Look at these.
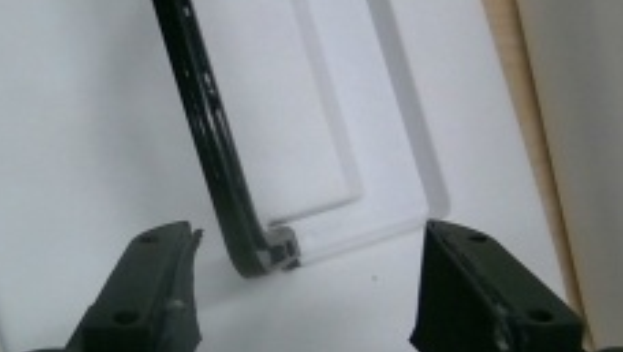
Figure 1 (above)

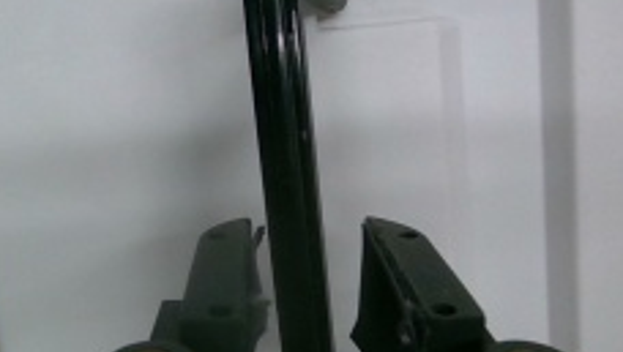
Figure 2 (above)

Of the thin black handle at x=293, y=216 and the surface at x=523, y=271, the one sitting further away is the surface at x=523, y=271.
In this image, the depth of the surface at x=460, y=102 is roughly one hundred fifty-four millimetres.
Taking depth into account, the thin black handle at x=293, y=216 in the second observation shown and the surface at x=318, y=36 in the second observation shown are seventy-six millimetres apart.
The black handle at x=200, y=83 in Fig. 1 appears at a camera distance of one hundred thirty-four millimetres.
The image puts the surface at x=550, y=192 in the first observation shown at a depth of two hundred thirty-seven millimetres.
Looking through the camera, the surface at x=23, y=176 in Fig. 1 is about one hundred sixty-one millimetres away.
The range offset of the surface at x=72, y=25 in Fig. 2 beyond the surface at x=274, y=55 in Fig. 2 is fifty-seven millimetres.
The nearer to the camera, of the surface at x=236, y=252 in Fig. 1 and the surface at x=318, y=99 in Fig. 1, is the surface at x=236, y=252 in Fig. 1.
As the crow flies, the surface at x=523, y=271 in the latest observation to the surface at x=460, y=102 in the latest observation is forty-seven millimetres.
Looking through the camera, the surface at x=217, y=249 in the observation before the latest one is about one hundred seventy-two millimetres away.
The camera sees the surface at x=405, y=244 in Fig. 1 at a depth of one hundred ninety millimetres.
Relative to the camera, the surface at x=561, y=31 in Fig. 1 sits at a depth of two hundred twenty-three millimetres.
